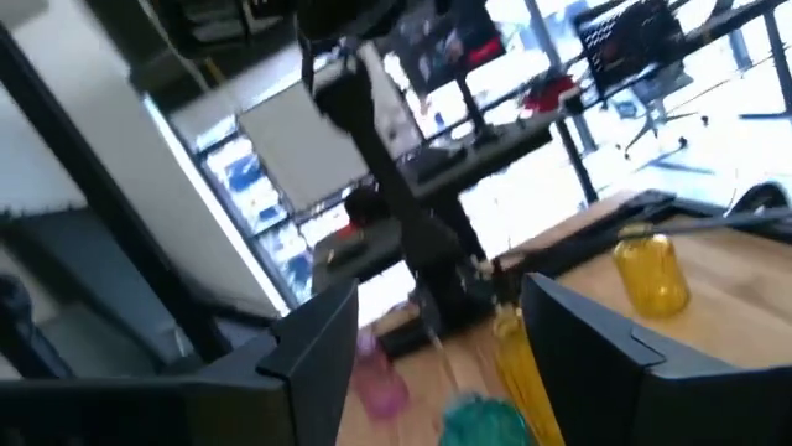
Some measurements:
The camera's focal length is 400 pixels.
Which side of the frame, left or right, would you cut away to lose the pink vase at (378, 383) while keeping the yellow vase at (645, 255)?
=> left
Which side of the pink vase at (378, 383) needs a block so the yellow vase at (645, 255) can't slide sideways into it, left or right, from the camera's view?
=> right
